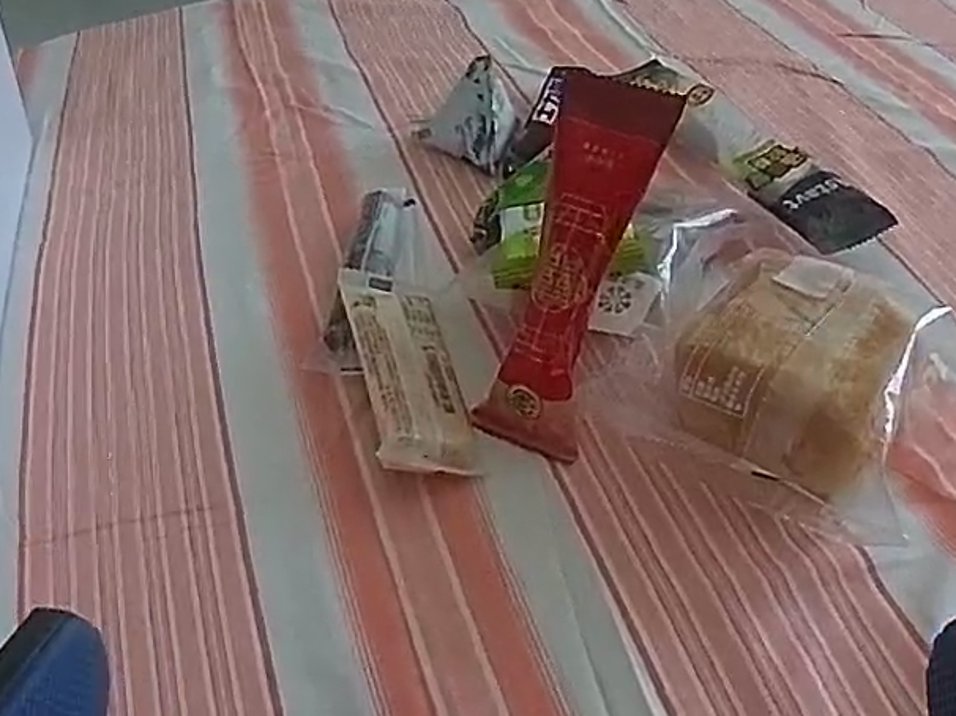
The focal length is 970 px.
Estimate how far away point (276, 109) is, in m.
0.544
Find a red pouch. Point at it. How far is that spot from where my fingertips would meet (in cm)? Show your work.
Where the fingertips would meet: at (511, 588), depth ~ 13.1 cm
Red pouch: at (617, 123), depth ~ 31.8 cm
Ahead = object depth - fingertip depth = 31.8 - 13.1 = 18.7 cm
Right of the fingertips ~ 3.5 cm
Down from the fingertips ~ -10.5 cm
Total distance = sqrt(ahead**2 + right**2 + down**2) = sqrt(18.7**2 + 3.5**2 + (-10.5)**2) = 21.7 cm
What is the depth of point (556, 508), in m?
0.322
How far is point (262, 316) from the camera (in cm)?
40.3
